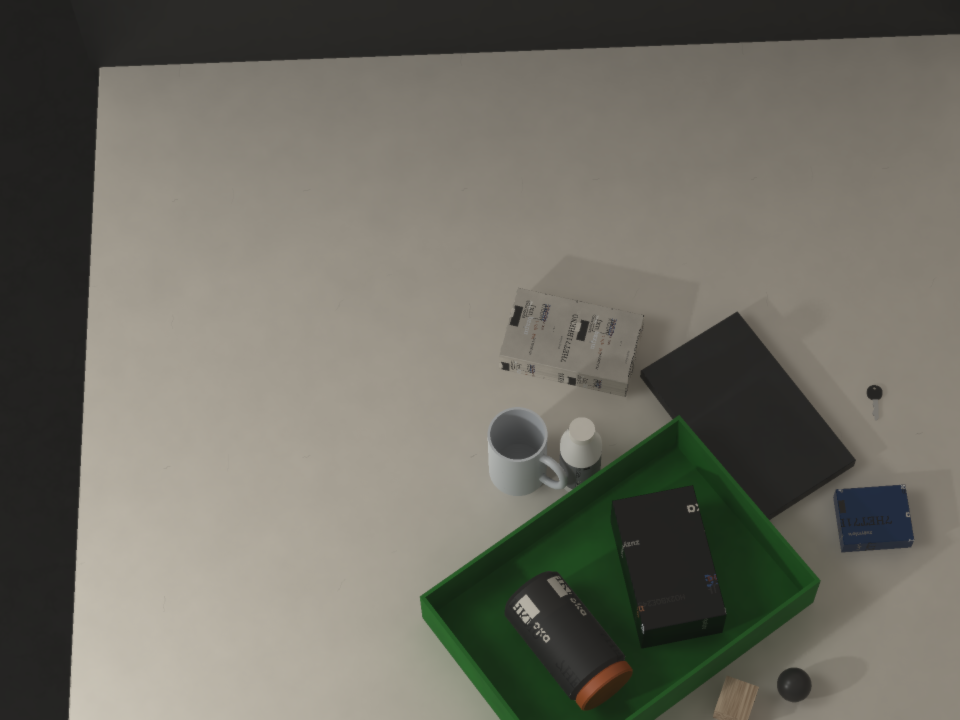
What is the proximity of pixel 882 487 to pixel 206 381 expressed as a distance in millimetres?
834

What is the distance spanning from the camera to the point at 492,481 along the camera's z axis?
8.936ft

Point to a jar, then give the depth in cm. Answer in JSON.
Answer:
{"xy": [568, 640], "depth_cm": 255.2}

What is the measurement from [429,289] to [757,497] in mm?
493

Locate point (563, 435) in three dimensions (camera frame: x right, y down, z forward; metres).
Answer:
(0.098, 0.088, 2.637)

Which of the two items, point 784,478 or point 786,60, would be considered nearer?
point 784,478

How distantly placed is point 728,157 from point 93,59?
2.772 feet

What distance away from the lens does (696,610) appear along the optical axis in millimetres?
2578

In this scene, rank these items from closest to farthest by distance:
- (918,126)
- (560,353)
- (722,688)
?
(722,688) < (560,353) < (918,126)

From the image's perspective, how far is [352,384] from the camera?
2786 millimetres

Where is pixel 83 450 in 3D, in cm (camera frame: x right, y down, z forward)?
(-48.5, 11.1, 275.4)

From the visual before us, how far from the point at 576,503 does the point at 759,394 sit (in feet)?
0.887

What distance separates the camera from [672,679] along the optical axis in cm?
261.2

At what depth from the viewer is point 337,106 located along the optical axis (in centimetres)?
296.0

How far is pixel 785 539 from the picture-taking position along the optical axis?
2.607 m

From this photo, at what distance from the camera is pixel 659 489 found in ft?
8.905

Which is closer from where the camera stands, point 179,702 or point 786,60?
point 179,702

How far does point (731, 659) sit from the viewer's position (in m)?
2.607
